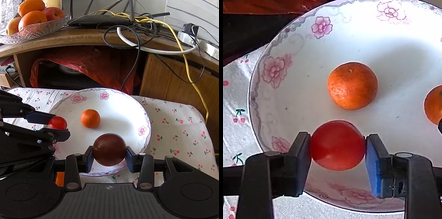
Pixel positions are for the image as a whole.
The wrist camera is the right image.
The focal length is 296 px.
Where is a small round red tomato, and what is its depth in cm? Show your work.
Position in the image: (337, 145)
Opposite edges: (337, 120), (337, 171)
Size in the image = 171 - 120 = 51 px
Actual size ≈ 2.7 cm
Distance from the camera = focal length * actual size / size in the image = 296 * 2.7 / 51 = 15.7 cm
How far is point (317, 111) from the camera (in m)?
0.218
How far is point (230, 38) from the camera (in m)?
0.335
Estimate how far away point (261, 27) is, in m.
0.338
